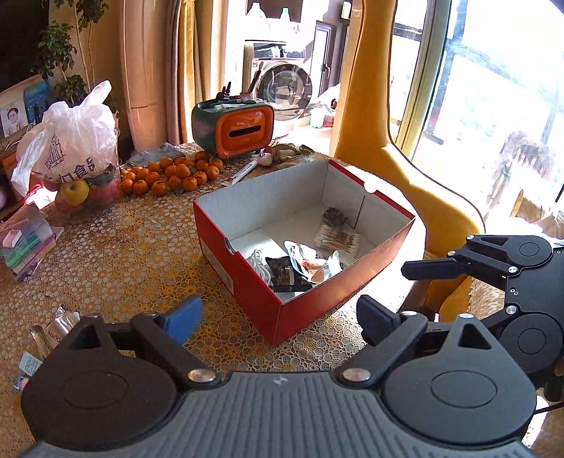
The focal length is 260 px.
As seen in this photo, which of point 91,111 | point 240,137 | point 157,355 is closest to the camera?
point 157,355

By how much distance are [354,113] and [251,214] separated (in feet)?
1.884

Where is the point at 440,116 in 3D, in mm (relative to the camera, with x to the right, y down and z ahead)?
(1447, -1061, 1877)

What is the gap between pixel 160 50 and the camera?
45.89 inches

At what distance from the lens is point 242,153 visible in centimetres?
68.2

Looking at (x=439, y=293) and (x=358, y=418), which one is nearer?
(x=358, y=418)

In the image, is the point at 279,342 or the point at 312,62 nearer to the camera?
the point at 279,342

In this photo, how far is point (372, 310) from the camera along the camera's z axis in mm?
113

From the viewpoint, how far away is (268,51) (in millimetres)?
1528

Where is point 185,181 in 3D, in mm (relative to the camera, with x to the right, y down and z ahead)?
(-208, -117, 553)

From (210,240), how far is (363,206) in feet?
0.919

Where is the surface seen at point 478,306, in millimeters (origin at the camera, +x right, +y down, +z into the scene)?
(504, 182, 511)

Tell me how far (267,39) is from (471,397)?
80.41 inches

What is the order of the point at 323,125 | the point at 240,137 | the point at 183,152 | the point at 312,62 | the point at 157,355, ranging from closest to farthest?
1. the point at 157,355
2. the point at 240,137
3. the point at 183,152
4. the point at 312,62
5. the point at 323,125

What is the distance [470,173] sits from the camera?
1.792 m

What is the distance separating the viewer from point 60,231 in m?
0.432

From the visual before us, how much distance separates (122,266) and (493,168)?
2.412m

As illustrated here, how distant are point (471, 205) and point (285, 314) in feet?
2.838

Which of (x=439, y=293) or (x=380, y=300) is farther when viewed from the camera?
(x=439, y=293)

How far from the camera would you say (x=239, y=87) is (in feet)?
5.182

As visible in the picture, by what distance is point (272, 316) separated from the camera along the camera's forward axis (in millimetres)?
278

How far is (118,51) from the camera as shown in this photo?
1154mm

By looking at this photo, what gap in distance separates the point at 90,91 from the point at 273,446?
1902 mm
